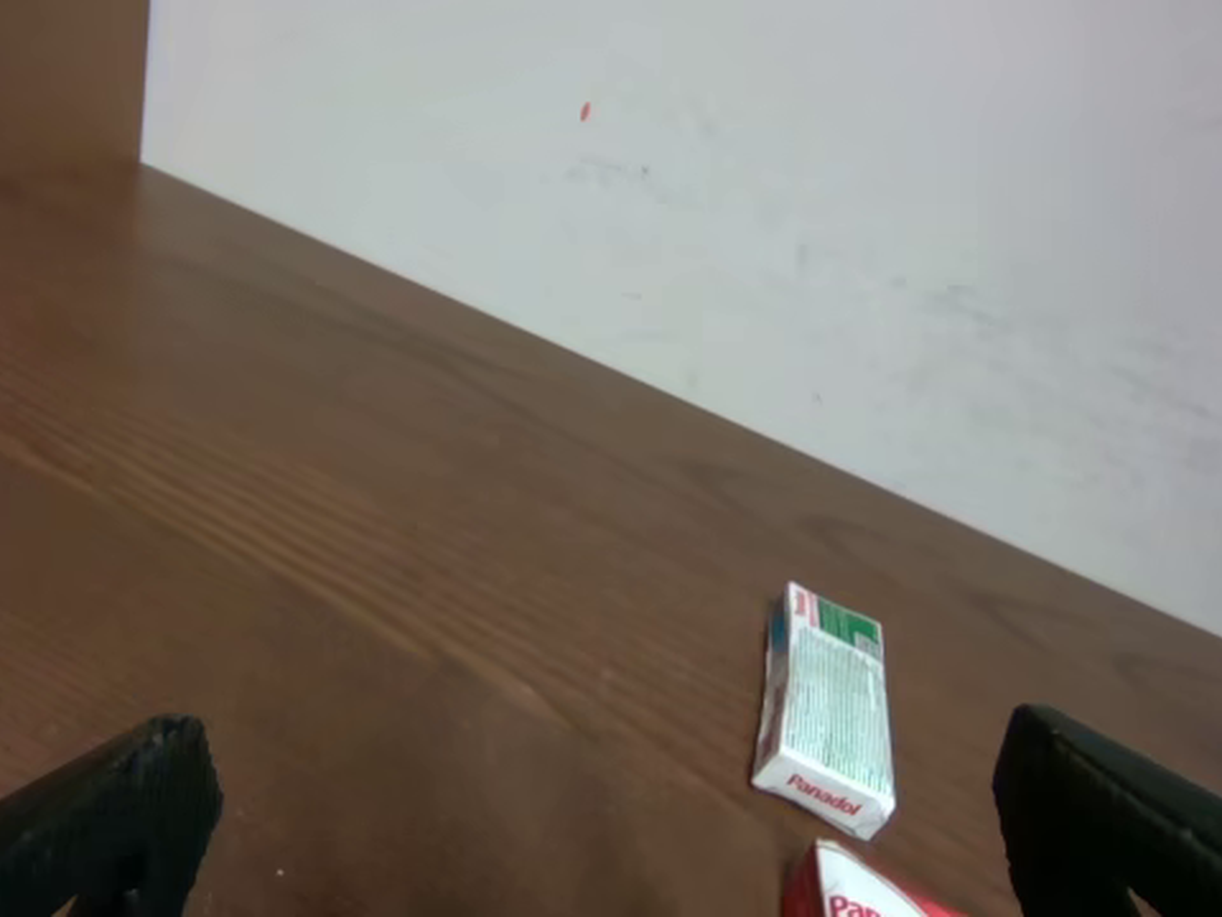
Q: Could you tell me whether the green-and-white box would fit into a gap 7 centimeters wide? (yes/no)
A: Yes
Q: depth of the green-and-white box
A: About 33.0 centimeters
